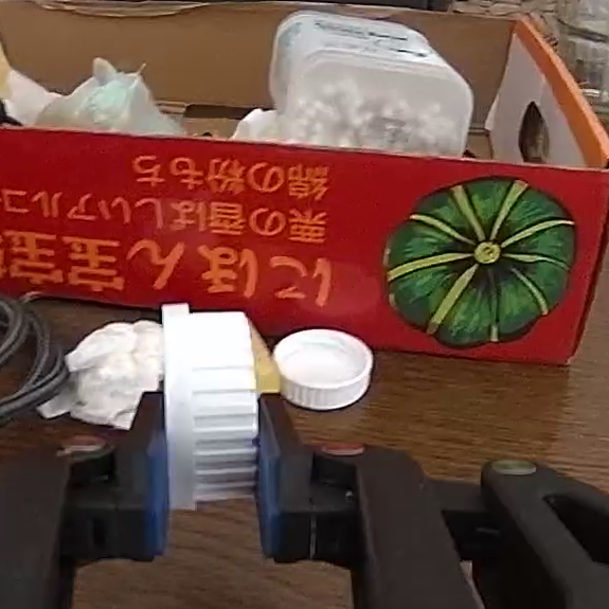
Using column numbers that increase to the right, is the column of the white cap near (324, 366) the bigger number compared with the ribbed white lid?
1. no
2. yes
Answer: 2
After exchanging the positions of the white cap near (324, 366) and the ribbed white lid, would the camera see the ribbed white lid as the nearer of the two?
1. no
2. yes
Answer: 1
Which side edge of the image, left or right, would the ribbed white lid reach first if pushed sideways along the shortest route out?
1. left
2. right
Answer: 1
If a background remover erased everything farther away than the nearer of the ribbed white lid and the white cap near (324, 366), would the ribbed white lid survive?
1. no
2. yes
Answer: 2
